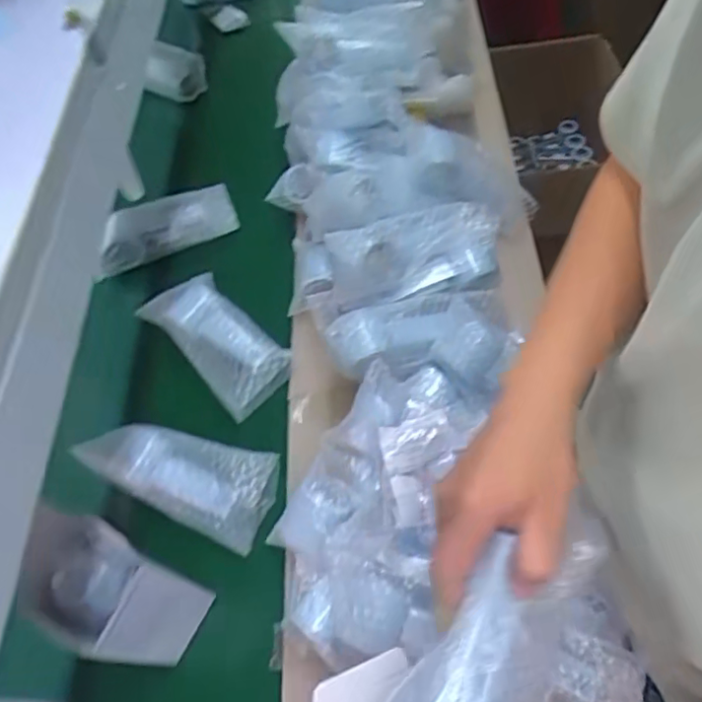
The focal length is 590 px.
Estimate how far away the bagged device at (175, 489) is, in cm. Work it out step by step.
Opposite edges: (70, 448), (254, 539)
Real size ≈ 22.5 cm
Size in pixels = √((254 − 70)² + (539 − 448)²) = 205 px
Distance = focal length × real size / size in pixels = 590 × 22.5 / 205 = 64.8 cm
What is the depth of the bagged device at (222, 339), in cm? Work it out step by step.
Opposite edges: (170, 288), (271, 395)
Real size ≈ 18.5 cm
Size in pixels = √((271 − 170)² + (395 − 288)²) = 147 px
Distance = focal length × real size / size in pixels = 590 × 18.5 / 147 = 74.3 cm
